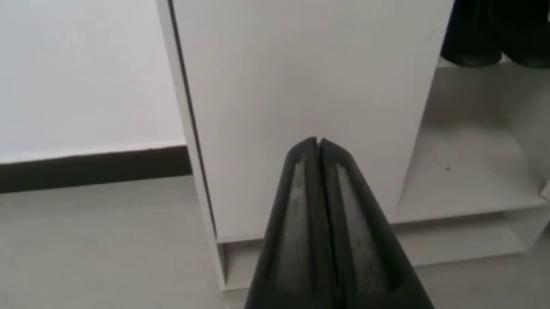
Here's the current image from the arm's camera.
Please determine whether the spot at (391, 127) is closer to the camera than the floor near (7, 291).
yes

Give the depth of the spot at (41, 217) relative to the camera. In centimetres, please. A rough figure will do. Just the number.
75

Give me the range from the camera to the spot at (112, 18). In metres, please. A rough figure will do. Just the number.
0.62

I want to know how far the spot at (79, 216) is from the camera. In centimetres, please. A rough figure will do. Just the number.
75

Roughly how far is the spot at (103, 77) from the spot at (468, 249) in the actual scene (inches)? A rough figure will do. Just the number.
25

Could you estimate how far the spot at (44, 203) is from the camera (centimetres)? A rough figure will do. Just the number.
77

